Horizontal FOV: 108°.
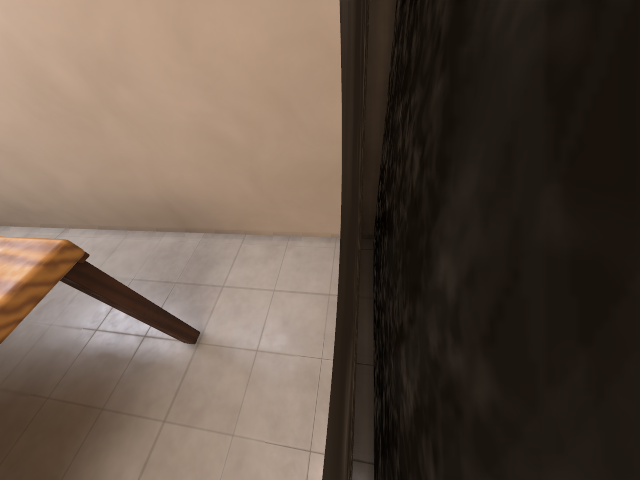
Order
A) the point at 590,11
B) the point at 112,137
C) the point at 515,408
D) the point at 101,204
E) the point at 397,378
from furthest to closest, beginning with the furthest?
the point at 101,204 → the point at 112,137 → the point at 397,378 → the point at 515,408 → the point at 590,11

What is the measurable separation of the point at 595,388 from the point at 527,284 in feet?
0.13

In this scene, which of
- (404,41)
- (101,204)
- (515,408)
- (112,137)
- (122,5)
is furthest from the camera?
(101,204)

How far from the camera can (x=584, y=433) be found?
0.07m

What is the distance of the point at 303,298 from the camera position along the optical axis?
1193mm

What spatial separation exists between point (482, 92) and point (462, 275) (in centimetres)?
11.4

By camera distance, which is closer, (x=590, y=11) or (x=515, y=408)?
(x=590, y=11)

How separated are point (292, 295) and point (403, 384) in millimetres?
914

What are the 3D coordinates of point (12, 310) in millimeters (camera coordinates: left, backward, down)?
(633, -477, 145)

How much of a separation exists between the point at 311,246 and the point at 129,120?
1.03 metres

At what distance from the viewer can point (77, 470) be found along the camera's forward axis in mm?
863

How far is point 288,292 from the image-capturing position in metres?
1.23

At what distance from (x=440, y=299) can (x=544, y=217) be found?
12.6 cm

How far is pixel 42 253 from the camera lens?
536 mm

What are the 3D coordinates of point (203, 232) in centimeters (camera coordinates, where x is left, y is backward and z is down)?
(79.2, -157.6, -5.1)

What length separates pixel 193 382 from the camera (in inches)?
39.58

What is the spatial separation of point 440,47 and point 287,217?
1.16m

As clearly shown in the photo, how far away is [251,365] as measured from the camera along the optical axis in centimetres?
102.1

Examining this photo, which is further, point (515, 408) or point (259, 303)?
point (259, 303)

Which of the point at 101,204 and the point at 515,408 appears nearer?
the point at 515,408

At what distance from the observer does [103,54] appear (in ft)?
2.65

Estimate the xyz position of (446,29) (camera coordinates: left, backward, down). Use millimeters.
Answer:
(-113, -208, -189)

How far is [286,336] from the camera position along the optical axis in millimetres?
1082
